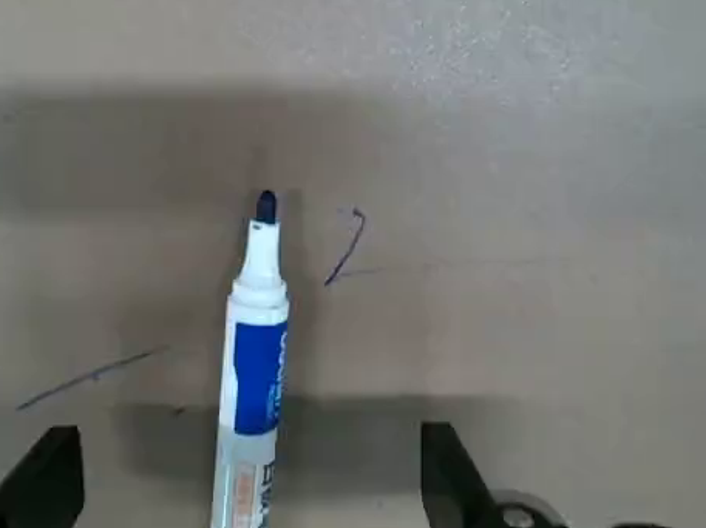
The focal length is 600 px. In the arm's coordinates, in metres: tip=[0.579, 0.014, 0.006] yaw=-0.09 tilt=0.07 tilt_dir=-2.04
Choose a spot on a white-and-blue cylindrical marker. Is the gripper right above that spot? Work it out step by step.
White-and-blue cylindrical marker: pixel (254, 419)
Spot straight below the gripper: (256, 429)
Error right in the image ≈ 0.000 m
Error up in the image ≈ 0.009 m
Image right, in the arm's axes = (cos(yaw), sin(yaw)) = (cos(-0.09), sin(-0.09)) = (0.996, -0.090)
Image up, in the arm's axes = (-sin(yaw), cos(yaw)) = (0.090, 0.996)
Move = error right · image right + error up · image up = 0.000 · (0.996, -0.090) + 0.009 · (0.090, 0.996) = (0.001, 0.009) m
New position = tip + move = (0.579, 0.014) + (0.001, 0.009) = (0.580, 0.023) m
Length of the move = √(0.001² + 0.009²) = 0.009 m
Lined up (within 0.02 m)? 0.009 < 0.02, so yes
